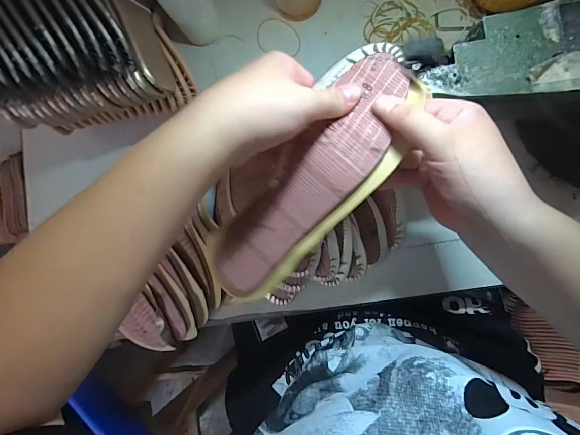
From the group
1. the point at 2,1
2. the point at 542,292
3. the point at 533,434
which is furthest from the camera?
the point at 2,1

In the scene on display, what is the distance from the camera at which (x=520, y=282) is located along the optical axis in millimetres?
242

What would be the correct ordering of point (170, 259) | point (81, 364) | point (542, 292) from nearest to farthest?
point (81, 364) < point (542, 292) < point (170, 259)

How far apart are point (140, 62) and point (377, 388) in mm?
384

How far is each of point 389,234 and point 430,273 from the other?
73 mm

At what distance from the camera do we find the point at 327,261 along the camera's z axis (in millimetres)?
396

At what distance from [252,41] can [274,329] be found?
16.63 inches

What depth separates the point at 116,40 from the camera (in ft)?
1.014

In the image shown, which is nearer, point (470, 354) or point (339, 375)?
point (339, 375)

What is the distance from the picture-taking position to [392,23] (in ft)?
1.437

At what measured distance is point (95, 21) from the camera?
11.77 inches

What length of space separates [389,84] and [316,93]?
0.067 m

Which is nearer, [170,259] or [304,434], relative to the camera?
[304,434]

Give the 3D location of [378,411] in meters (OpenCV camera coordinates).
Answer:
(0.063, 0.136, 0.232)

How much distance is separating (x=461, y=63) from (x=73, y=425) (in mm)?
629

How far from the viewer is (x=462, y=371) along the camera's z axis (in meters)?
0.240

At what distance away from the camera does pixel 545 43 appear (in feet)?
0.789

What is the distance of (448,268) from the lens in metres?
0.408

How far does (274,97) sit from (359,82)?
8.4cm

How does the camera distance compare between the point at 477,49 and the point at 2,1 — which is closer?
the point at 477,49

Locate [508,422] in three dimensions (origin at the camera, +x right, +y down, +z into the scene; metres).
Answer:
(0.133, 0.124, 0.196)

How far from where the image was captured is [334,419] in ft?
0.749

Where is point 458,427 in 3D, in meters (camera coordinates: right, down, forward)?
(0.112, 0.138, 0.215)
